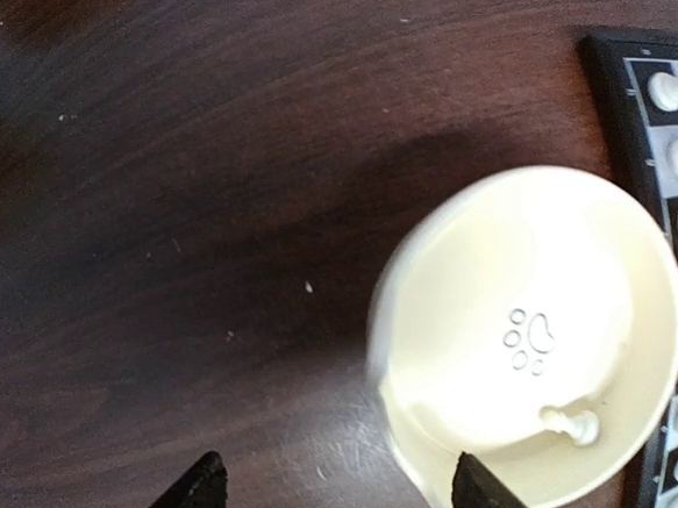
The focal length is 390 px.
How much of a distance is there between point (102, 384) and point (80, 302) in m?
0.041

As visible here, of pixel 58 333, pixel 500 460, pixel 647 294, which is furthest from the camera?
pixel 58 333

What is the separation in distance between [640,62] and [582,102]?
0.037m

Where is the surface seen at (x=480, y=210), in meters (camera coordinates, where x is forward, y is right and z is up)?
(0.137, 0.052, 0.016)

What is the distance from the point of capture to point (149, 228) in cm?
15.6

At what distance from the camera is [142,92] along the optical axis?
0.154 meters

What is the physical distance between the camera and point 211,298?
0.156 meters

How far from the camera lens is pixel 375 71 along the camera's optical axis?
5.88 inches

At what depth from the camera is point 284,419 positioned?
0.156 metres

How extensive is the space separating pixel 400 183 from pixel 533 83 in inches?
3.04

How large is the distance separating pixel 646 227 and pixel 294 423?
0.162m

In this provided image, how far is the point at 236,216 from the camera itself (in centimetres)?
15.4

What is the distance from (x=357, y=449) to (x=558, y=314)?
0.335 feet

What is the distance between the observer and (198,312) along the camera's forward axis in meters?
0.156

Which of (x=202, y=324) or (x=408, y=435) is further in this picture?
(x=202, y=324)

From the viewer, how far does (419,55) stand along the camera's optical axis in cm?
14.8

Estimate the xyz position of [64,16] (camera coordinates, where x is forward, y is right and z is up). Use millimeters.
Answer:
(155, -152, 135)

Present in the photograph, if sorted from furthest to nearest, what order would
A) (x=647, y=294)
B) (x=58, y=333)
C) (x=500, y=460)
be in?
(x=58, y=333) → (x=500, y=460) → (x=647, y=294)

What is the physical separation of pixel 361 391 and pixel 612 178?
147 millimetres

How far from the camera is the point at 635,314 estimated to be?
0.127 meters

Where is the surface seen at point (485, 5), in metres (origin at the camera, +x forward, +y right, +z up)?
(0.146, 0.066, 0.114)

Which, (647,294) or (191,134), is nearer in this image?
(647,294)

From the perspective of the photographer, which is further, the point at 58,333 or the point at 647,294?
the point at 58,333
